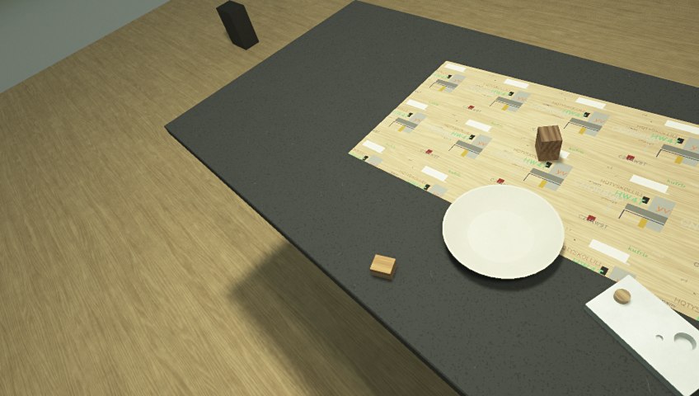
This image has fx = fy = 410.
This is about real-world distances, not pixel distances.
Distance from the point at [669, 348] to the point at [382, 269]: 37 centimeters
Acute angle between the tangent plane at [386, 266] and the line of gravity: 90 degrees
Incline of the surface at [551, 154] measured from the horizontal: 90 degrees
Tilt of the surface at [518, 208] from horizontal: 26 degrees
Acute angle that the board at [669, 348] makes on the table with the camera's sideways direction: 62 degrees
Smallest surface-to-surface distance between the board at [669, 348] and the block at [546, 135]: 24 centimeters
